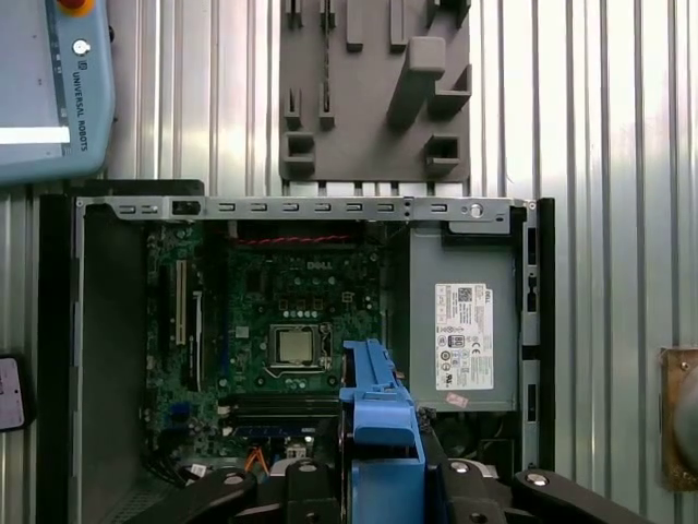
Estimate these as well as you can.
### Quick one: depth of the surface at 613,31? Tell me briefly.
About 485 mm from the camera.

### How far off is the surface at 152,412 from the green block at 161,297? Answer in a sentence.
I can't find the green block in this picture.

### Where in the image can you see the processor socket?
298,345

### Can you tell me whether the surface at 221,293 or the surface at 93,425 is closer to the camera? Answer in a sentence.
The surface at 93,425 is the nearer one.

